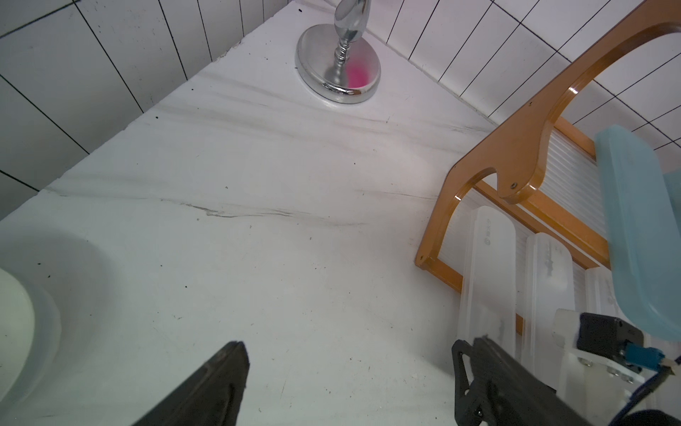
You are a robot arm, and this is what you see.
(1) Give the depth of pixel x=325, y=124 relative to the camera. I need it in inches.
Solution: 14.3 inches
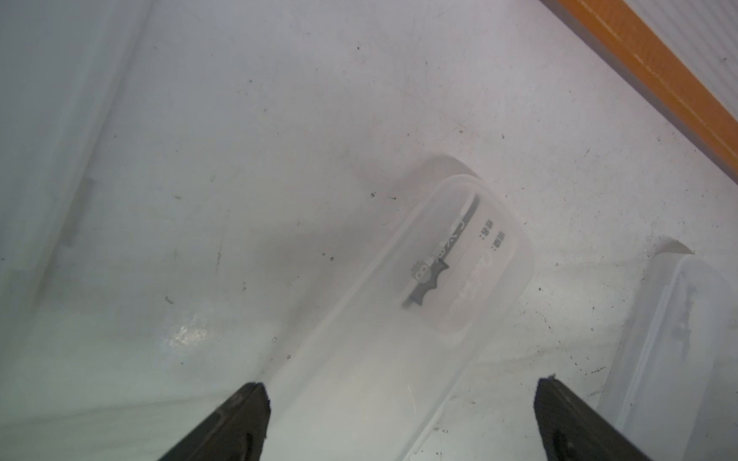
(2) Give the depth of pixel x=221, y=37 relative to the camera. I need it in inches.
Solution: 4.9 inches
